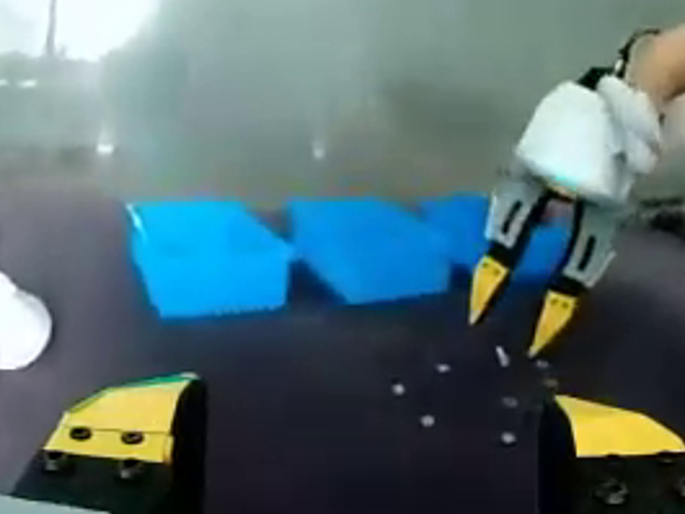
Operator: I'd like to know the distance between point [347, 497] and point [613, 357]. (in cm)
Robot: roughly 26.0 cm
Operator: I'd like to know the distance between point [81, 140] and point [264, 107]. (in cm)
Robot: roughly 25.3 cm
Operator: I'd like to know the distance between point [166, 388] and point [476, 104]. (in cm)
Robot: roughly 83.9 cm
